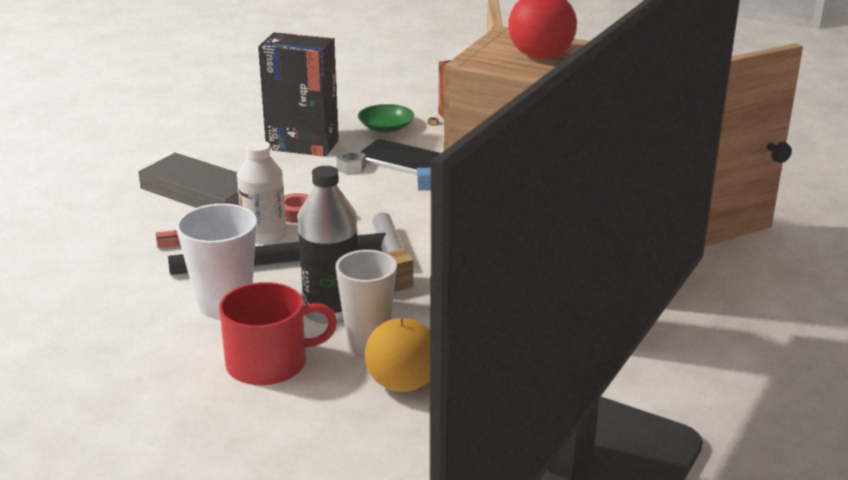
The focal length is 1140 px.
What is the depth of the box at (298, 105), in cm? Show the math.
Physical span ≈ 17.8 cm
Opposite edges: (296, 34), (300, 153)
Span in pixels = √((300 - 296)² + (153 - 34)²) = 119 px
Depth = focal length × physical span / span in pixels = 1140 × 17.8 / 119 = 170.5 cm
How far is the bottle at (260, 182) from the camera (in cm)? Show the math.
Physical span ≈ 13.6 cm
Opposite edges: (257, 141), (265, 243)
Span in pixels = √((265 - 257)² + (243 - 141)²) = 102 px
Depth = focal length × physical span / span in pixels = 1140 × 13.6 / 102 = 152.0 cm
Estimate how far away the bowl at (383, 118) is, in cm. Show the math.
Physical span ≈ 8.6 cm
Opposite edges: (358, 118), (412, 118)
Span in pixels = 412 - 358 = 54 px
Depth = focal length × physical span / span in pixels = 1140 × 8.6 / 54 = 181.6 cm
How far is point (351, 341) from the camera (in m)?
1.273
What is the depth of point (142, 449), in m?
1.142
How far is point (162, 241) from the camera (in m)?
1.477
